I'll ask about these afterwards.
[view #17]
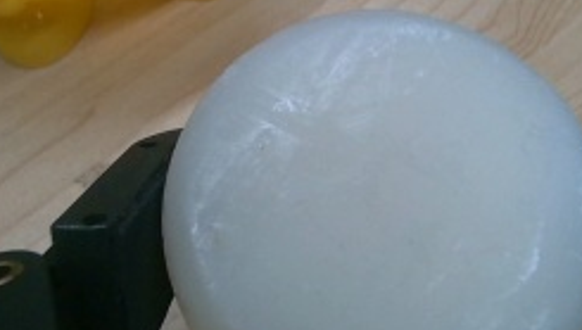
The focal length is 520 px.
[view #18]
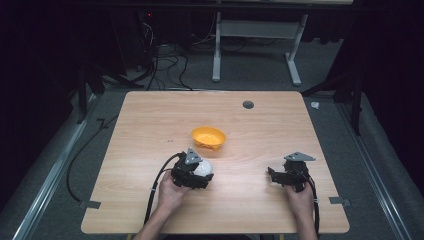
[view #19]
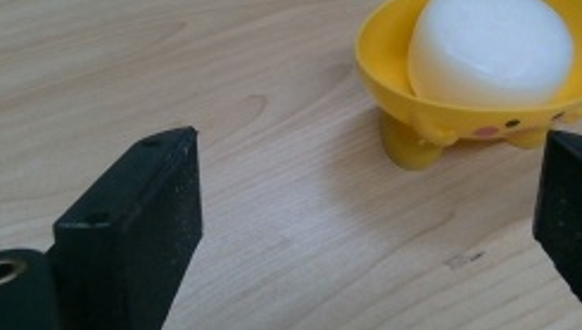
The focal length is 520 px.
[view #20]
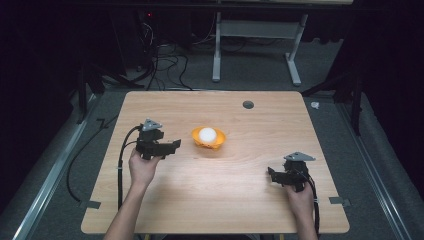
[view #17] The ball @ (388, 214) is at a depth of 66 mm.
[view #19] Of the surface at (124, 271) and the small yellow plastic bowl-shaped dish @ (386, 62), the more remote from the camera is the small yellow plastic bowl-shaped dish @ (386, 62).
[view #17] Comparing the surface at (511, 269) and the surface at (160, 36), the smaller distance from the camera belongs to the surface at (511, 269).
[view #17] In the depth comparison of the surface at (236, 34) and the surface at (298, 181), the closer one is the surface at (298, 181).
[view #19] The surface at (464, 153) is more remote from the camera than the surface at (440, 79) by 47 mm.
